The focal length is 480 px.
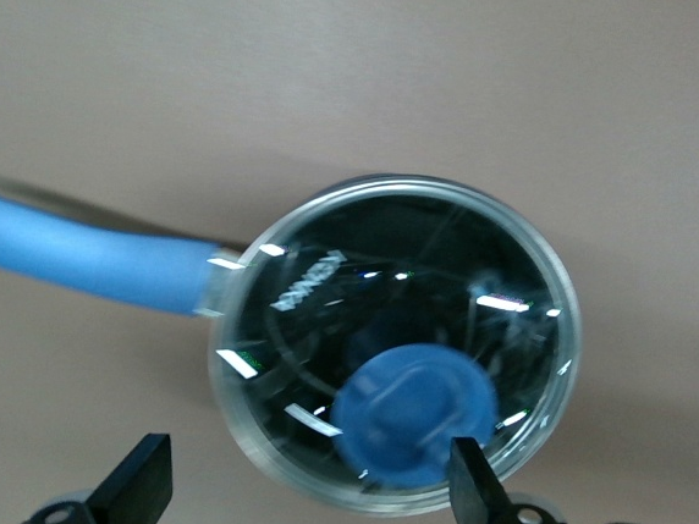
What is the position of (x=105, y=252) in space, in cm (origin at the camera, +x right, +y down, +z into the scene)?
(-10.8, -0.4, 20.7)

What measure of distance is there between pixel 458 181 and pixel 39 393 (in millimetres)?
309

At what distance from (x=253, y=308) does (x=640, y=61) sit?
259 millimetres

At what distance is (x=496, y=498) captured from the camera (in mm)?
114

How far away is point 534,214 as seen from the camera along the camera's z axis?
0.965 feet

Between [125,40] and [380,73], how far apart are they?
0.144m

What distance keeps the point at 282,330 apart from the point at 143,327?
0.125 metres

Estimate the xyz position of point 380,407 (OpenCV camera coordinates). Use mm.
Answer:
(12, 55, 179)

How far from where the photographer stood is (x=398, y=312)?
22.8 centimetres

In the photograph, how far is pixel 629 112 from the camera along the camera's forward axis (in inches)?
11.06

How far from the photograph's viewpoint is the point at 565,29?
26.8 cm

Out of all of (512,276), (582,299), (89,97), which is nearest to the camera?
(512,276)

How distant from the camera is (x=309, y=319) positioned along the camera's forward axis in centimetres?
23.1

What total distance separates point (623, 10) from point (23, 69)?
0.339 m

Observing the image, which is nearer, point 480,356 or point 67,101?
point 480,356

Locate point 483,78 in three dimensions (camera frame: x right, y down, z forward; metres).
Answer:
(0.077, -0.105, 0.273)

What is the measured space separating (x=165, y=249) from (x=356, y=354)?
10.3cm

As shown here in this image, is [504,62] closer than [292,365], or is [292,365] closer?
[292,365]

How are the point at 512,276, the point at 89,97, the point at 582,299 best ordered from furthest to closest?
the point at 582,299 → the point at 89,97 → the point at 512,276

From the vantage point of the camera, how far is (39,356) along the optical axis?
0.306 metres

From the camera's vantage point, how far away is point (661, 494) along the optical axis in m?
0.349

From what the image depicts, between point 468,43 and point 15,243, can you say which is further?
point 468,43

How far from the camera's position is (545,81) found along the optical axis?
275mm
